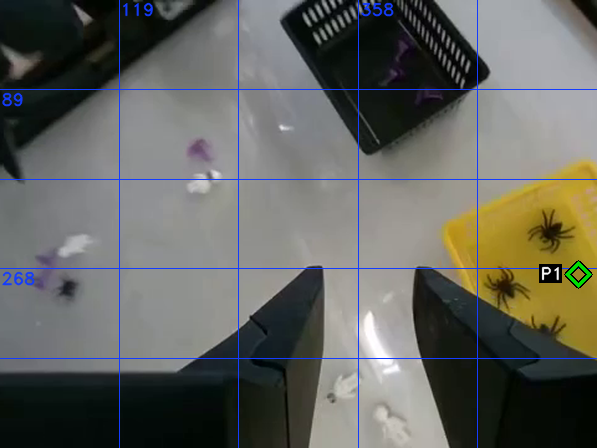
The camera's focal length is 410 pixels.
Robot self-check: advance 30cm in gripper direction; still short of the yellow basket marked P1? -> no
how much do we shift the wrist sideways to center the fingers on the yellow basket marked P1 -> right: 17.3cm
